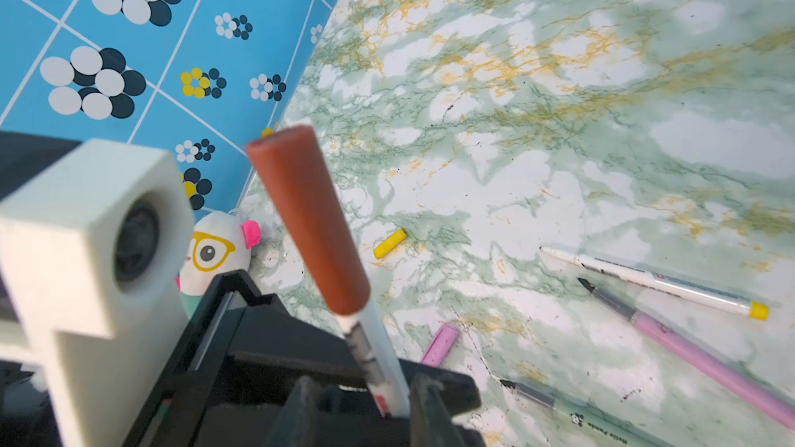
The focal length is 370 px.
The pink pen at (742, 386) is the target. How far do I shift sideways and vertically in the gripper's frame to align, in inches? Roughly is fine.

9 in right, then 4 in down

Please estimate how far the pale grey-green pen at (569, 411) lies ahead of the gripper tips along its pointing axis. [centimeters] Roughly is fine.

10 cm

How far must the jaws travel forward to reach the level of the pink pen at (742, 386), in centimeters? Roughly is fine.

8 cm

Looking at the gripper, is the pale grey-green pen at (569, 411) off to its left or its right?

right

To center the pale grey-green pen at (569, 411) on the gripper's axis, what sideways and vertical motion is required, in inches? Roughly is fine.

6 in right, then 6 in down

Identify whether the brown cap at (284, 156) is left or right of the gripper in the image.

left

